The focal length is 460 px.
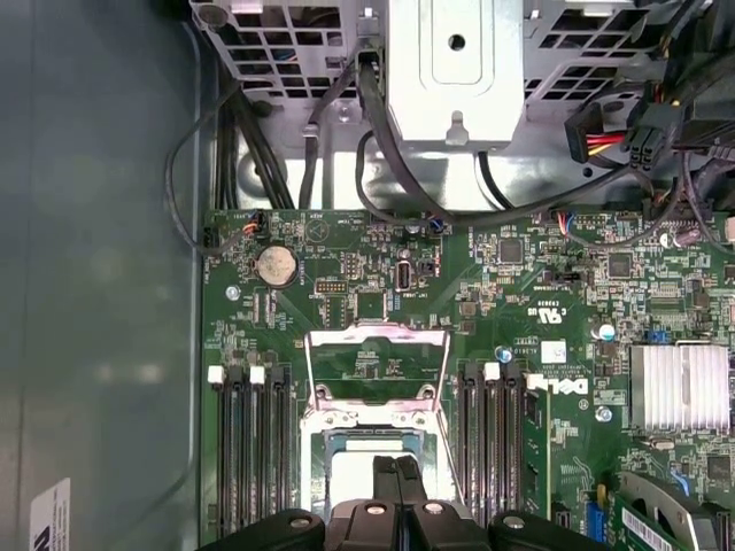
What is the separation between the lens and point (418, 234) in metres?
0.241

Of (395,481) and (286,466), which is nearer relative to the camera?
(395,481)

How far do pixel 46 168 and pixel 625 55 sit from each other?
0.759 feet

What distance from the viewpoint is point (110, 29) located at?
0.159 meters

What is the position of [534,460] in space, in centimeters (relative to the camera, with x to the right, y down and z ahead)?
(8.0, 8.6, 21.7)

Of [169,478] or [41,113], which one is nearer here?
[41,113]

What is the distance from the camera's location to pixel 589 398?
0.237 metres

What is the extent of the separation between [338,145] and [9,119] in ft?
0.537

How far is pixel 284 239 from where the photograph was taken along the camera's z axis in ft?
0.789

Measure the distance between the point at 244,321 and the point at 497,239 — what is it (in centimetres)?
14.1

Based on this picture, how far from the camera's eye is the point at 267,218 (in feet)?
0.764

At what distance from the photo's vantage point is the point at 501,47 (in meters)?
0.161

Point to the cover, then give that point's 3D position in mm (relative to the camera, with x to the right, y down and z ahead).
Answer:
(372, 338), at (2, 29, 236)

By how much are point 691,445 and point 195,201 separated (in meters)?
0.289

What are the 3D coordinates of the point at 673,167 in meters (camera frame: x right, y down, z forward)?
(0.165, -0.062, 0.243)

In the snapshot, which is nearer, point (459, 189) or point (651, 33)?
point (651, 33)

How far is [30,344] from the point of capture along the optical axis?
0.395ft

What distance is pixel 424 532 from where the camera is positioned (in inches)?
3.71
